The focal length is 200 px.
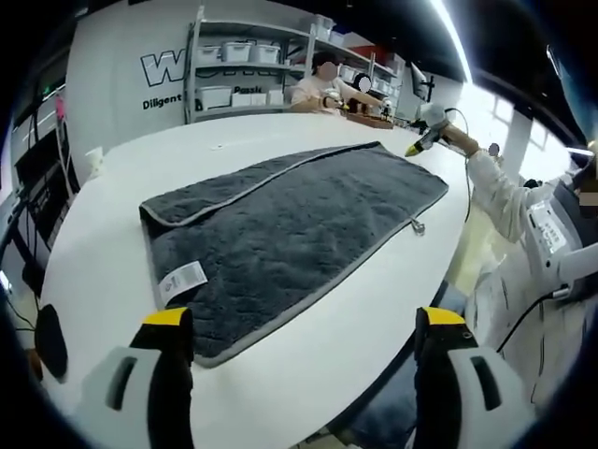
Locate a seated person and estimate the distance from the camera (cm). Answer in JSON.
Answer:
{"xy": [318, 89], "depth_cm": 136.4}

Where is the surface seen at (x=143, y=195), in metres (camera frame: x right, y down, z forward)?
(-0.303, -0.054, 0.285)

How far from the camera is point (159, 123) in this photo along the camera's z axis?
179.3 cm

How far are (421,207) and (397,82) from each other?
5163 millimetres

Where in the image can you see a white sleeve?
[495, 197]

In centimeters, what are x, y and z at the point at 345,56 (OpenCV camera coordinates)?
(77.0, -299.5, 252.7)

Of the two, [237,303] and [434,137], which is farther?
[434,137]

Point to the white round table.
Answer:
(121,270)

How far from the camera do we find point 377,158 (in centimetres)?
53.7

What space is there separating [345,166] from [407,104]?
536.1cm

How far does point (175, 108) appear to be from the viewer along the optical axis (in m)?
1.823

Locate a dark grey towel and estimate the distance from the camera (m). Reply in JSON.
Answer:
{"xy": [299, 224], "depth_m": 0.255}

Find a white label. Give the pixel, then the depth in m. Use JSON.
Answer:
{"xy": [181, 278], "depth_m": 0.156}

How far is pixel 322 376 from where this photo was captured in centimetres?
11.9

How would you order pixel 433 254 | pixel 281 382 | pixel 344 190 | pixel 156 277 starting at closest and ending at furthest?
pixel 281 382 → pixel 156 277 → pixel 433 254 → pixel 344 190

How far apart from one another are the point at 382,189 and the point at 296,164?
0.186m

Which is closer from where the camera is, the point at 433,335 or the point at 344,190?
the point at 433,335

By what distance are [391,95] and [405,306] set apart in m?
4.944

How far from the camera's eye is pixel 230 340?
0.431 ft

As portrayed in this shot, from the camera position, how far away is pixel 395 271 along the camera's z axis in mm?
212

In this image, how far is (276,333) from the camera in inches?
5.76

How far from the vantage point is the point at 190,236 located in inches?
8.16
